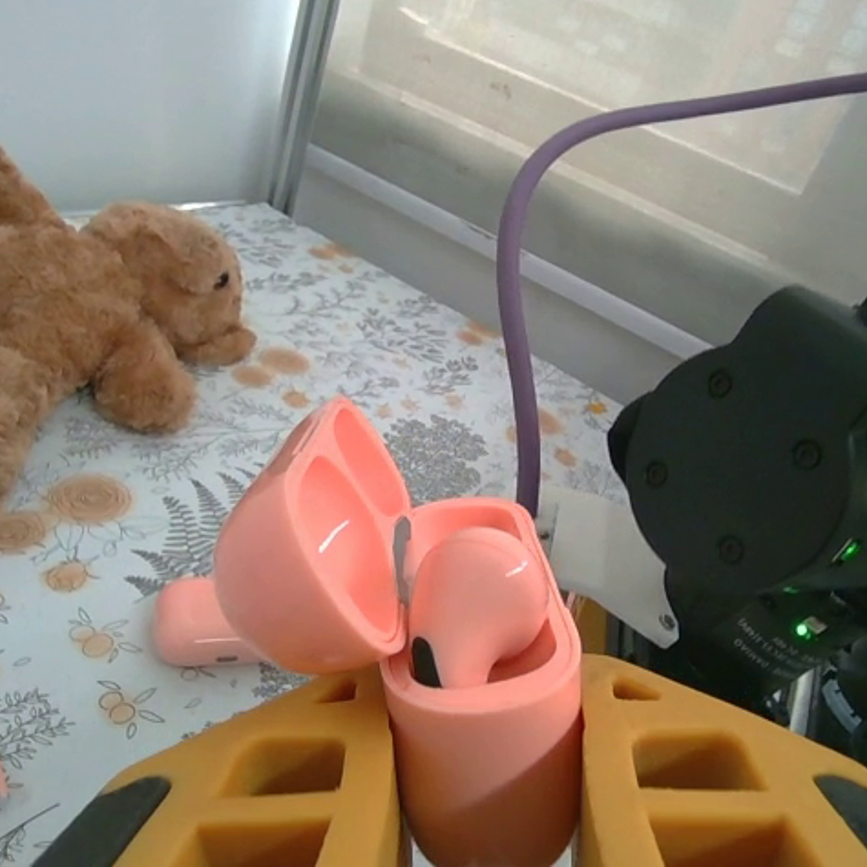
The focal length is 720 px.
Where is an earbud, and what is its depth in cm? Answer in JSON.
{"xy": [480, 584], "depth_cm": 7.3}
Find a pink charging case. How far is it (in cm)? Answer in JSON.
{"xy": [311, 557], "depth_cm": 6.6}
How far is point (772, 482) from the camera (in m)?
0.156
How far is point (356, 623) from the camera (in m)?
0.068
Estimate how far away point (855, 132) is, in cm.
66.6
